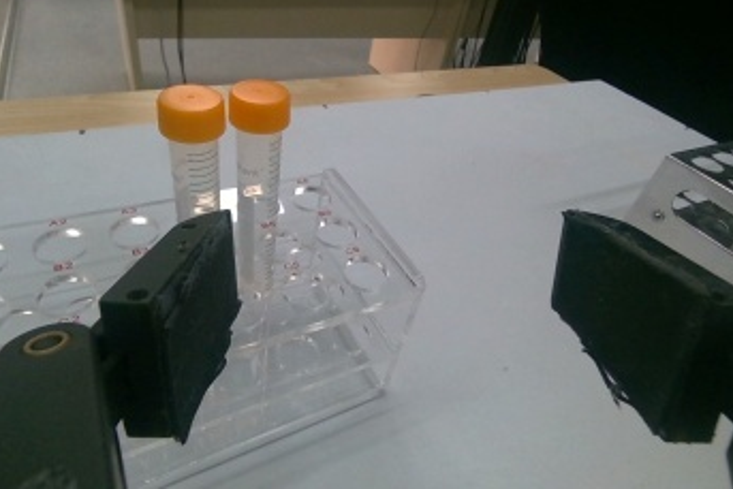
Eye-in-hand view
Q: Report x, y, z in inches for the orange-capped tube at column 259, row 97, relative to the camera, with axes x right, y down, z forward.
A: (-1.2, -1.8, 6.1)
